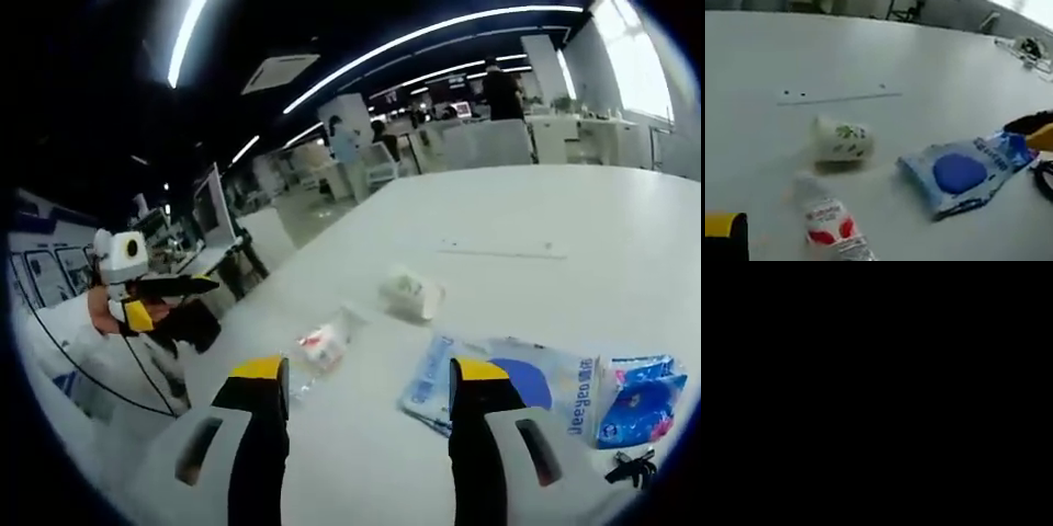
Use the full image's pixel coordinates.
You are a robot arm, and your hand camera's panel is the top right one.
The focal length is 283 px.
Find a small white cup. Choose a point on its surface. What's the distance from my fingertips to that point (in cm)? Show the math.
Where the fingertips would meet: at (900, 199), depth ≈ 12.4 cm
Small white cup: at (840, 141), depth ≈ 36.9 cm
Ahead = object depth - fingertip depth = 36.9 - 12.4 = 24.5 cm
Right of the fingertips ≈ -8.5 cm
Down from the fingertips ≈ 1.7 cm
Total distance = √(ahead² + right² + down²) = √(24.5² + (-8.5)² + 1.7²) = 26.0 cm
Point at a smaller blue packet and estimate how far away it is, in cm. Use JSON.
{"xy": [1016, 151], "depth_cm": 54.9}
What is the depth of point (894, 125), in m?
0.537
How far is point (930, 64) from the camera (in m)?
0.915
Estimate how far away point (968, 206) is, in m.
0.385
